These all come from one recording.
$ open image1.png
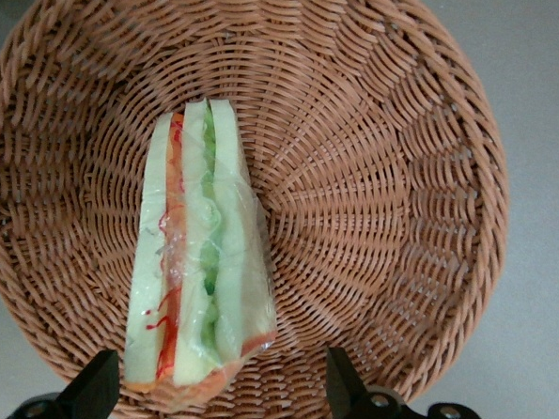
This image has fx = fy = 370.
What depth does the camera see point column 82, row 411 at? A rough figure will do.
4 in
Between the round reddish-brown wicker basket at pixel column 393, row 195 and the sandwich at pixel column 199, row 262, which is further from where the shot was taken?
the round reddish-brown wicker basket
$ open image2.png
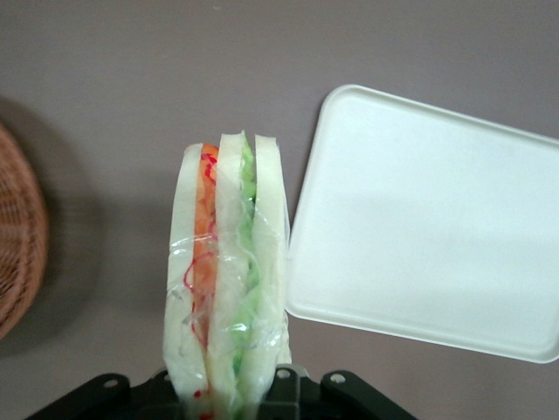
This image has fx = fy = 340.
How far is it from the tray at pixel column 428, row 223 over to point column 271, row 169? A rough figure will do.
12 in
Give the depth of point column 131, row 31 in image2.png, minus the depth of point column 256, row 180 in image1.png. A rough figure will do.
5 in
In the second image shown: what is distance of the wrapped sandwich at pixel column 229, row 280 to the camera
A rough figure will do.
5 in
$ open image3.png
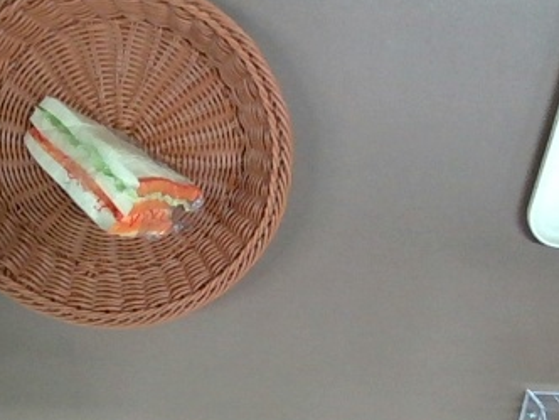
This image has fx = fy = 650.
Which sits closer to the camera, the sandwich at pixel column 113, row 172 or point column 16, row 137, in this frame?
the sandwich at pixel column 113, row 172
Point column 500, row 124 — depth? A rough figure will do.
23 in
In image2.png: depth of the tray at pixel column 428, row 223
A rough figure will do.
16 in
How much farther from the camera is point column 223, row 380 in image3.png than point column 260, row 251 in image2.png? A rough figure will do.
20 in
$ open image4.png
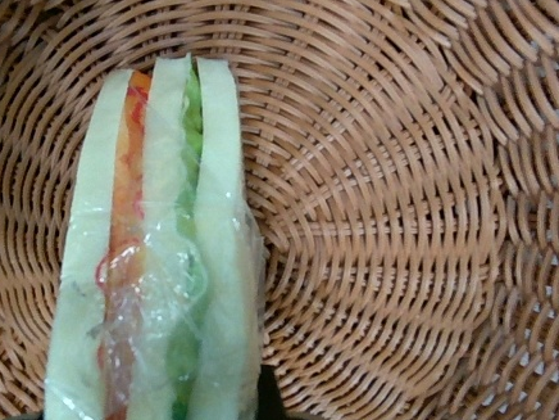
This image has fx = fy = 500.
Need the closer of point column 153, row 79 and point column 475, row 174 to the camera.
point column 153, row 79
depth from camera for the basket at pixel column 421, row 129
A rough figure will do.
7 in
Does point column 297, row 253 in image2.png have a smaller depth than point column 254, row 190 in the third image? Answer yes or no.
yes
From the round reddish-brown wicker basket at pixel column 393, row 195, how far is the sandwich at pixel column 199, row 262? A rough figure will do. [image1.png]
5 in
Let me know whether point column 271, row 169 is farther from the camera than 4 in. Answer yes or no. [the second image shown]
yes
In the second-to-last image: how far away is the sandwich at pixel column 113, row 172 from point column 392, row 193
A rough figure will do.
10 in
